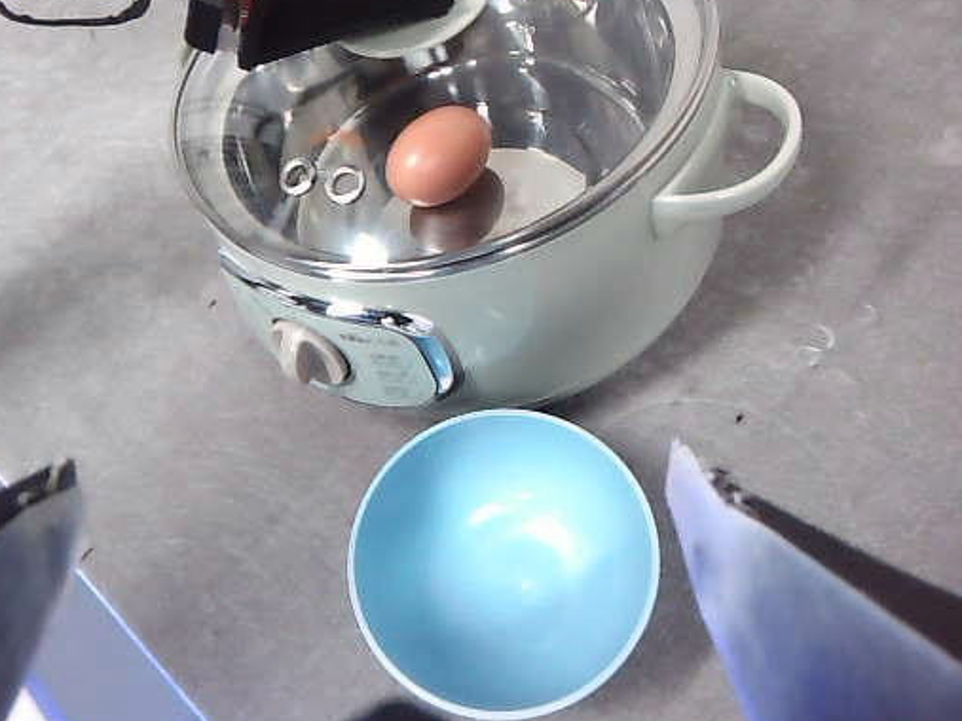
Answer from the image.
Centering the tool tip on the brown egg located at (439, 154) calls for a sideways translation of 2.7 cm to the right.
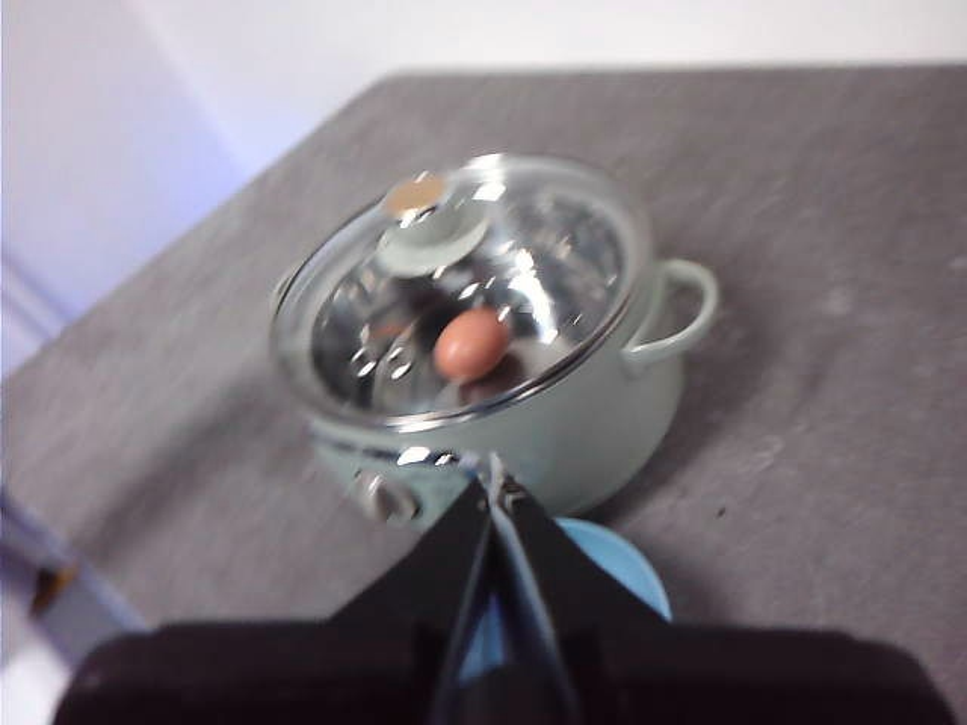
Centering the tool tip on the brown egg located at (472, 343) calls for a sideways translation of 1.4 cm to the left.
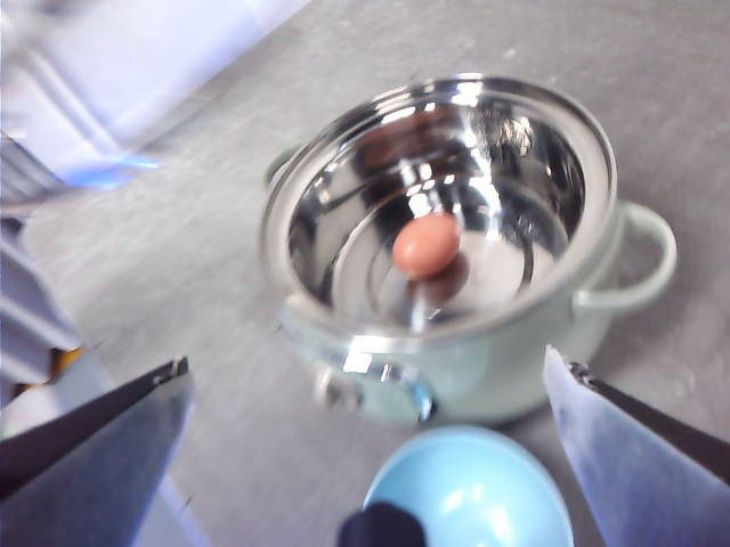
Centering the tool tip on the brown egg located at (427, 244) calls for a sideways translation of 4.0 cm to the right.
